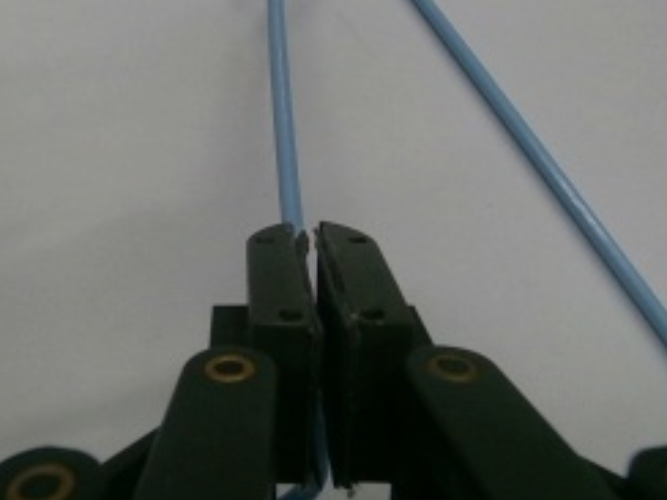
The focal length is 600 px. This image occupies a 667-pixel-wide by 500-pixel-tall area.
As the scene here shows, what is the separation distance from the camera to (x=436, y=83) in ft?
0.574

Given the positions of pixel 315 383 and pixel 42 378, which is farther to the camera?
pixel 42 378

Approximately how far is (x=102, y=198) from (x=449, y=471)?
11.7 cm

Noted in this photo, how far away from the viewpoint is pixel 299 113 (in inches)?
6.52

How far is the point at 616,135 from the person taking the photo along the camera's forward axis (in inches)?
6.92

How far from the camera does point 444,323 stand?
0.485 feet

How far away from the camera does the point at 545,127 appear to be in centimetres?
17.4

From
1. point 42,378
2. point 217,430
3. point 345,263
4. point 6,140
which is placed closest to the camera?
point 217,430

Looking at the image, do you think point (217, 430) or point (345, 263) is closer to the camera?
point (217, 430)

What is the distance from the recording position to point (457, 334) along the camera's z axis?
0.147 m

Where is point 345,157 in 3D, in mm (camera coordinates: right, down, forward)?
(3, -25, 162)

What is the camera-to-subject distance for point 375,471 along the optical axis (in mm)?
81

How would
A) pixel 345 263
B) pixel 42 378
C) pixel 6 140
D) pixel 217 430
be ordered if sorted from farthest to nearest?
pixel 6 140
pixel 42 378
pixel 345 263
pixel 217 430

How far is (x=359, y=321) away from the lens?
7.7 cm

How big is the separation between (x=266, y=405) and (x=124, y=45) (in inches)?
5.49

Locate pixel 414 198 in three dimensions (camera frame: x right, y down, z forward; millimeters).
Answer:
(20, -14, 160)

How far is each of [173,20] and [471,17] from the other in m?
0.090

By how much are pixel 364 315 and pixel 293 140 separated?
90 millimetres

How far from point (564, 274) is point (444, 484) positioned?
105mm

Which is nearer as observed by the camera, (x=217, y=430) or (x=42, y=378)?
(x=217, y=430)

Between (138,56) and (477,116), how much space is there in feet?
0.323

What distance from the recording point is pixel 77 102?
158 millimetres

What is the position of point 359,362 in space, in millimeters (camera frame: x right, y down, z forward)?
(3, 14, 77)
